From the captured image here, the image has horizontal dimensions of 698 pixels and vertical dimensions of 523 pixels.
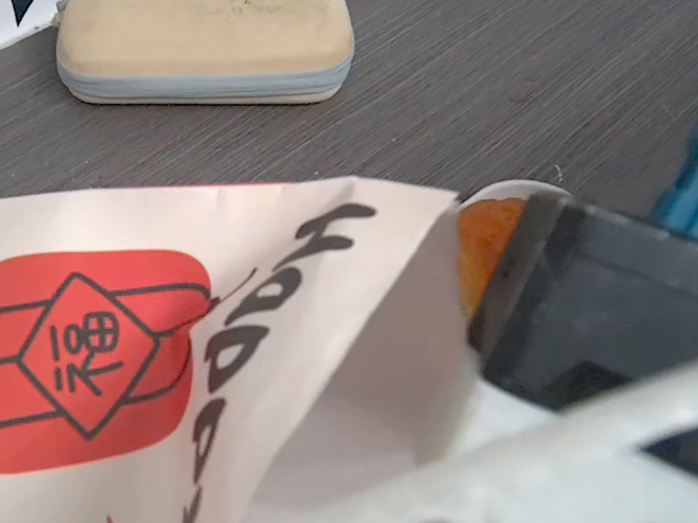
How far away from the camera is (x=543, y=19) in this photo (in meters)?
0.51

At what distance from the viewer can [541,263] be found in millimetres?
91

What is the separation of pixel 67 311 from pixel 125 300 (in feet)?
0.05

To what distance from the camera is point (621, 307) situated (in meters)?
0.09

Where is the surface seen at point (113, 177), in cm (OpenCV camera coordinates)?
(-13.6, -4.7, 36.1)

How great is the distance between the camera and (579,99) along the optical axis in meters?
0.46

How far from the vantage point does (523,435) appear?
0.300 ft

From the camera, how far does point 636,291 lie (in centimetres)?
9.0

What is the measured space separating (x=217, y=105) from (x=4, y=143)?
0.438 ft

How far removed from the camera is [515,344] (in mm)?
90

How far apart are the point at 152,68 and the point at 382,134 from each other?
0.14 meters

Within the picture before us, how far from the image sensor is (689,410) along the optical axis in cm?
8.9

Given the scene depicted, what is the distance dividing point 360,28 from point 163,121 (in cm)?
15.7

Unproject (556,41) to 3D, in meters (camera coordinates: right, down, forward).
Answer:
(0.125, -0.131, 0.496)

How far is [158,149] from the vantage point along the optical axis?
380mm

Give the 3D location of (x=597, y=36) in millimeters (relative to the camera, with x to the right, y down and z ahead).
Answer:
(151, -134, 505)
